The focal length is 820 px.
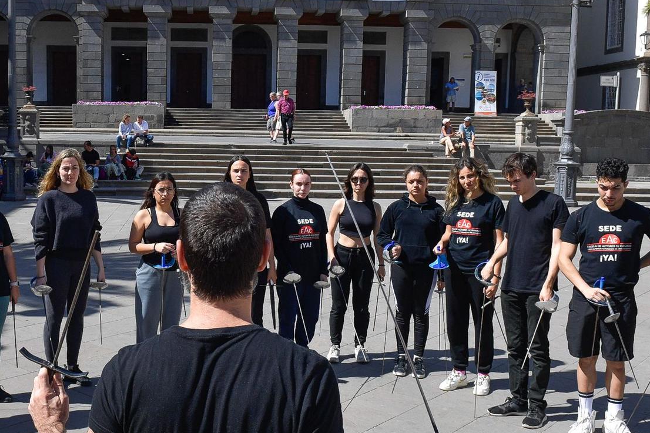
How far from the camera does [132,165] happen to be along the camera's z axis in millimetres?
21708

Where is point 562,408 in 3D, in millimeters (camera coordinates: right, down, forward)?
(1780, 1453, 6521)

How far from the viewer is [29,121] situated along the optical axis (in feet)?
81.9

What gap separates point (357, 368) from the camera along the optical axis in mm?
7312

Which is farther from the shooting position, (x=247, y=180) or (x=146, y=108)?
(x=146, y=108)

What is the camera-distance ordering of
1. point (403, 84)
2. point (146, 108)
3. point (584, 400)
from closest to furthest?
point (584, 400)
point (146, 108)
point (403, 84)

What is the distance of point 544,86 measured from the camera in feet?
113

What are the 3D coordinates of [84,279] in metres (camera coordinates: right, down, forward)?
(-1.36, 0.36, 4.53)

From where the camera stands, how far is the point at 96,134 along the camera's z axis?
90.2 ft

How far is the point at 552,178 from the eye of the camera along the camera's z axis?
2424cm

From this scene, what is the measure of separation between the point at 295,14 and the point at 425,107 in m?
6.42

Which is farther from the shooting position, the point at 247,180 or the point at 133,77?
the point at 133,77

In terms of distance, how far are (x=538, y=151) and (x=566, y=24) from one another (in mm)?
11110

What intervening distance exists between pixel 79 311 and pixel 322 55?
30.3 metres

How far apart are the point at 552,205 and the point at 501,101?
1314 inches

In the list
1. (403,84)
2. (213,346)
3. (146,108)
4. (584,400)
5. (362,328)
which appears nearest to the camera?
(213,346)

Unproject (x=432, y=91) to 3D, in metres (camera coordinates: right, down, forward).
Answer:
(4.73, -5.58, 37.63)

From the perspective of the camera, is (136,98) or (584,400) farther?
(136,98)

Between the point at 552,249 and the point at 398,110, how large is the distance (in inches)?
987

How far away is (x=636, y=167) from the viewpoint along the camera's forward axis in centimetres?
2690

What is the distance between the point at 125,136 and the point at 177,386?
22.2 m

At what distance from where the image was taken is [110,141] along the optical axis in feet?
83.2

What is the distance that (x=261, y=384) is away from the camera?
74.1 inches
